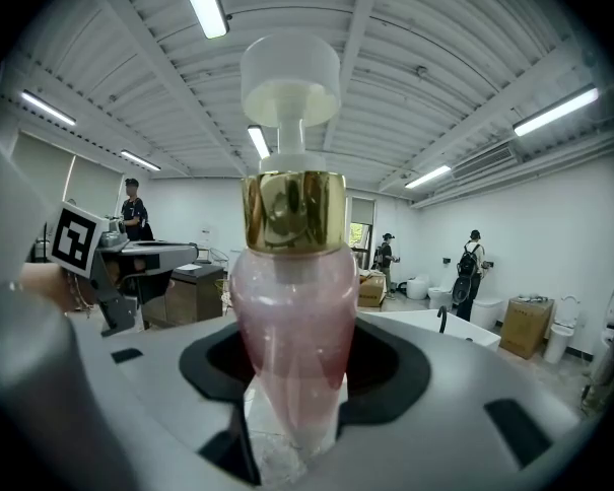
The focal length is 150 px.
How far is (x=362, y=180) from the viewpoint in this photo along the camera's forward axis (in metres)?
3.579

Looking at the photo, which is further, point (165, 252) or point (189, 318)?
point (189, 318)

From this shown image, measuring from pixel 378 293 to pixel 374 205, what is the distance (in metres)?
2.446

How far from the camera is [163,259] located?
15.3cm

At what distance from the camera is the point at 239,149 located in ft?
8.694

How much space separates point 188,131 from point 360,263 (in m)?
5.061

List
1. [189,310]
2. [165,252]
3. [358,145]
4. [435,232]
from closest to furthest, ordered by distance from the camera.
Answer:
1. [165,252]
2. [189,310]
3. [358,145]
4. [435,232]

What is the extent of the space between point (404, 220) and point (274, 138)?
12.710 feet

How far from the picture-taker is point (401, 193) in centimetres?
366.2

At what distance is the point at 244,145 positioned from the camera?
8.251 feet

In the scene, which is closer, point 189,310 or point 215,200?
point 189,310

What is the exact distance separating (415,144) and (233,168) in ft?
13.378

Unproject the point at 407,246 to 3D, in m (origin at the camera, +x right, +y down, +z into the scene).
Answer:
(2.835, 0.032, 3.897)

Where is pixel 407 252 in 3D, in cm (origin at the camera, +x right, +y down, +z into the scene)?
(283.4, 20.4, 389.7)

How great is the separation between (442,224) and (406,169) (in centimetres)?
186.9

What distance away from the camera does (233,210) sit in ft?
12.478

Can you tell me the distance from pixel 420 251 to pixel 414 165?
8.590 ft

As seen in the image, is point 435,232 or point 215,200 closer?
point 435,232

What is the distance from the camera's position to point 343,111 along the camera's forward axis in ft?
5.146

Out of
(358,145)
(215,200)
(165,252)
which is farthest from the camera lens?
(215,200)

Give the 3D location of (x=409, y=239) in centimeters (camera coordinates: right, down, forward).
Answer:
(290.6, -13.9, 389.2)

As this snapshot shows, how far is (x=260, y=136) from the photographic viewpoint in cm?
181.1

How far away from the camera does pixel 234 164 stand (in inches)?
115.29
